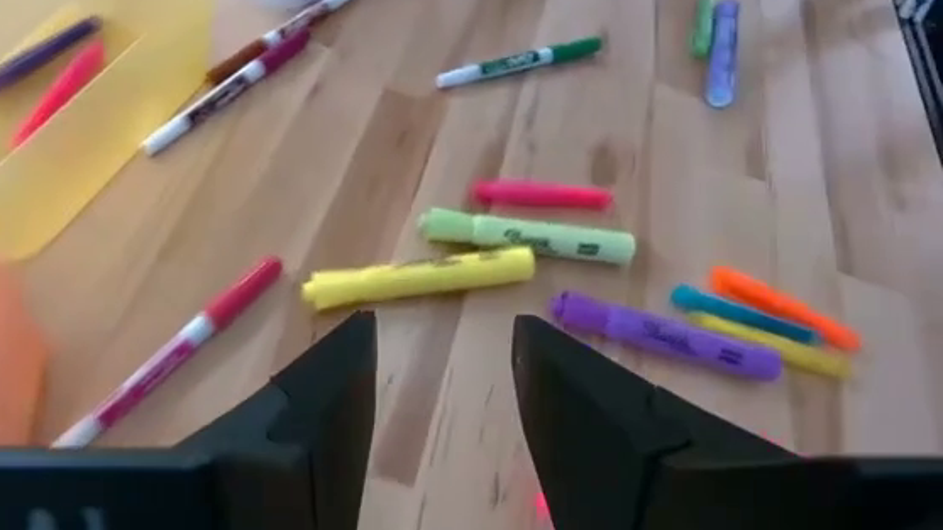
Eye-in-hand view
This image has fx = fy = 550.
[INFO] fingers to the green marker @ (x=564, y=53) forward along the tool axis (cm): 32.2
[INFO] forward reach from the gripper tips to the purple marker @ (x=644, y=329) (cm): 15.4
[INFO] forward reach from the gripper tips to the yellow marker @ (x=500, y=266) (cm): 17.0
